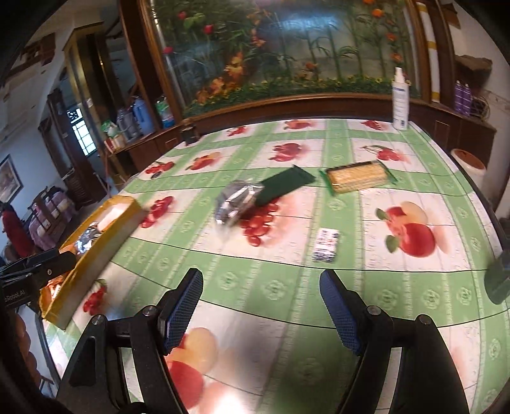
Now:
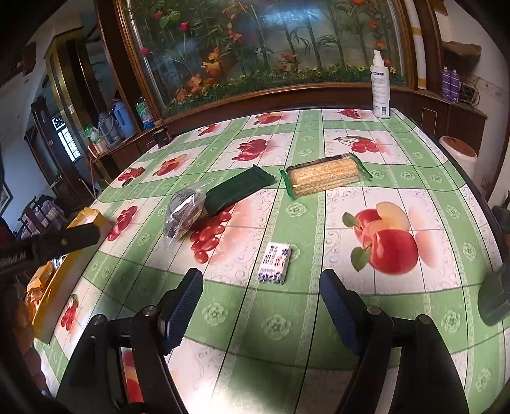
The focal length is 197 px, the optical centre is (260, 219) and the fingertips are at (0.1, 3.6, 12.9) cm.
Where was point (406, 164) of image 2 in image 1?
[423, 172]
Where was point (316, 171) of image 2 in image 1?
[352, 173]
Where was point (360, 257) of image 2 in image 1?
[392, 243]
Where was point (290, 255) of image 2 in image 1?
[338, 239]
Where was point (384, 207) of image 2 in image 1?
[407, 206]
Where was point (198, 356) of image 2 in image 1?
[258, 329]
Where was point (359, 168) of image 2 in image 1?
[386, 173]
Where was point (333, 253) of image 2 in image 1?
[370, 239]
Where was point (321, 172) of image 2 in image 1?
[356, 174]
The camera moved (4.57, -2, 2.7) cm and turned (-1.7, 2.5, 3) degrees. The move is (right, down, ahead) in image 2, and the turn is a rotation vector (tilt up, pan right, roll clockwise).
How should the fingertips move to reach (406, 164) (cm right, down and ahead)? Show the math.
Match in image 1: (423, 172)
Lens distortion: too large to triangulate
Depth ≈ 22.3 cm
Right of the camera ≈ 21.6 cm
Down from the camera ≈ -8.2 cm
From the fingertips = (right, down, depth) - fingertips = (21.6, -8.2, 22.3) - (0.1, 3.6, 12.9) = (21.5, -11.8, 9.4) cm
Is that point where the fingertips would close? no
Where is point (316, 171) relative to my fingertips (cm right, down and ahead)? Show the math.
Match in image 1: (352, 173)
Lens distortion: too large to triangulate
Depth ≈ 22.1 cm
Right of the camera ≈ 6.7 cm
Down from the camera ≈ -5.6 cm
From the fingertips = (right, down, depth) - fingertips = (6.7, -5.6, 22.1) - (0.1, 3.6, 12.9) = (6.6, -9.2, 9.2) cm
Is that point where the fingertips would close? no
